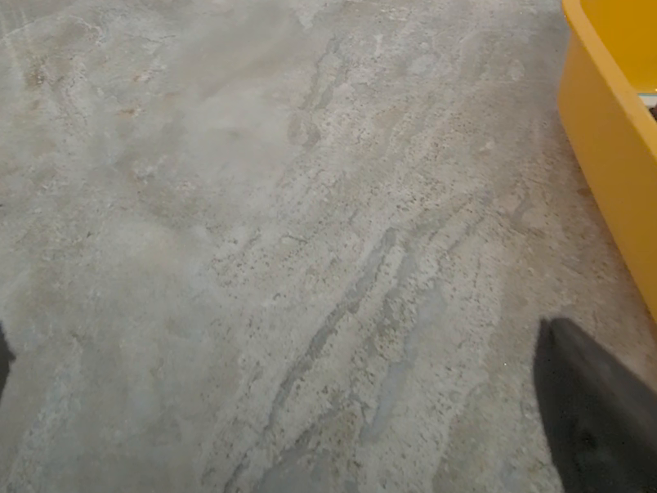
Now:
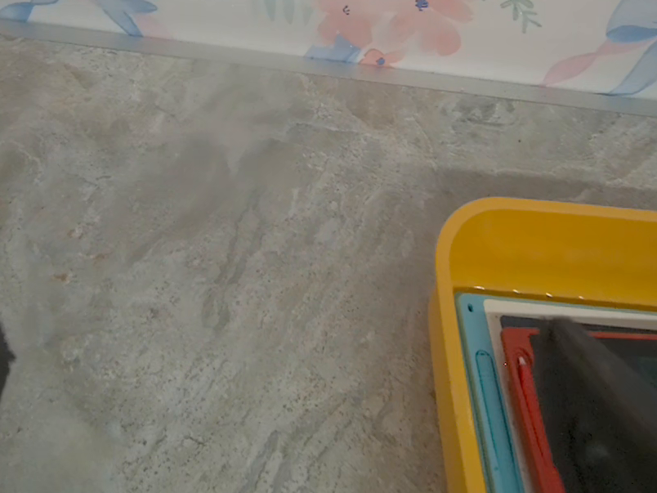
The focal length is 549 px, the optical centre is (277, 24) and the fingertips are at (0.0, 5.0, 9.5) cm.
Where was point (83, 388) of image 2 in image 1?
[160, 198]
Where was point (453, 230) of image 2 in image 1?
out of view
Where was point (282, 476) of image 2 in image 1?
[407, 268]
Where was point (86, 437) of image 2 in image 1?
[166, 239]
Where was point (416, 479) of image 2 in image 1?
[578, 267]
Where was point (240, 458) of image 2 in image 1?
[352, 252]
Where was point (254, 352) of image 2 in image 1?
[354, 163]
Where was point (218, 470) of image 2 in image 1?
[327, 264]
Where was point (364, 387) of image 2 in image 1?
[492, 187]
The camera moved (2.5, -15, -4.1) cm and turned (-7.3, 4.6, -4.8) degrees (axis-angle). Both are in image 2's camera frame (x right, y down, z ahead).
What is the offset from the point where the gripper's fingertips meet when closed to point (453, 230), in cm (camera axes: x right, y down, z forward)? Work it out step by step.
In image 1: out of view, so can't triangulate
Depth by eye ≈ 32.0 cm
Right of the camera ≈ 10.3 cm
Down from the camera ≈ 11.2 cm
From the fingertips = (right, down, depth) − fingertips = (10.3, 11.2, 32.0) − (0.0, 5.0, 9.5) = (10.3, 6.2, 22.5) cm
Would closing now pinch that exact spot? no
